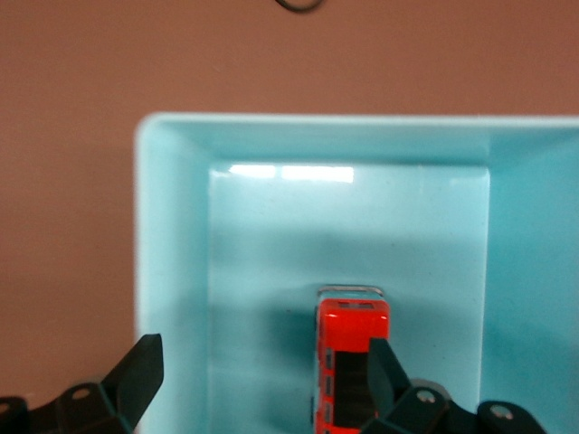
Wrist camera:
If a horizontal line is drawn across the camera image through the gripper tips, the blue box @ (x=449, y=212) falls above it.
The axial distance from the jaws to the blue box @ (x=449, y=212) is 11.6 cm.
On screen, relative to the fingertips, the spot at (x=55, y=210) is higher.
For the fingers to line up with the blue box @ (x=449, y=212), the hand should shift 13.6 cm to the right.
